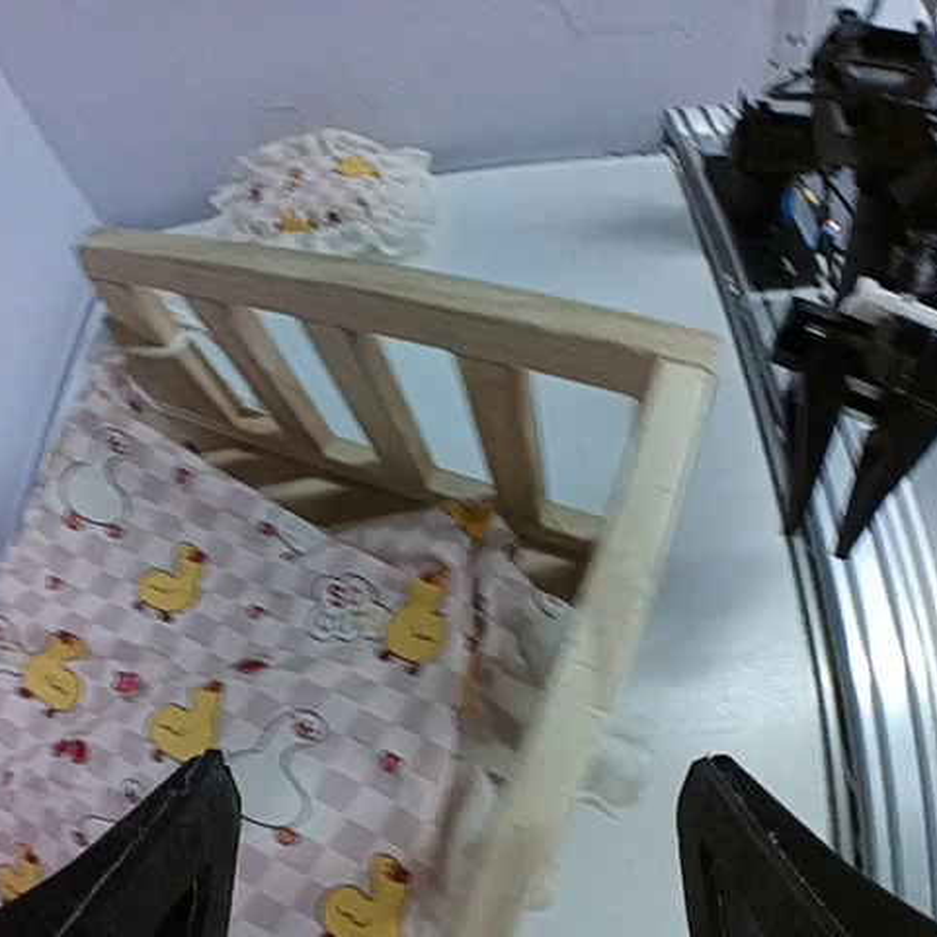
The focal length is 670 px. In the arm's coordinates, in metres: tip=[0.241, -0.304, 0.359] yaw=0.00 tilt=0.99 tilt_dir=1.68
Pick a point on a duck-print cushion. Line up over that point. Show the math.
Duck-print cushion: at (172, 619)
Where the gripper would land: (508, 805)
Gap right in the picture ~ -0.188 m
Gap up in the picture ~ 0.088 m
Picture right, in the arm's axes = (cos(yaw), sin(yaw)) = (cos(0.00), sin(0.00)) = (1.000, 0.000)
Picture up, in the arm's axes = (-sin(yaw), cos(yaw)) = (0.000, 1.000)
Move = gap right * picture right + gap up * picture up = -0.188 * (1.000, 0.000) + 0.088 * (0.000, 1.000) = (-0.188, 0.088) m
New position = tip + move = (0.241, -0.304) + (-0.188, 0.088) = (0.053, -0.216) m
Distance to move = sqrt((-0.188)**2 + 0.088**2) = 0.208 m
Lined up before moving (within 0.02 m)? 0.208 >= 0.02, so no
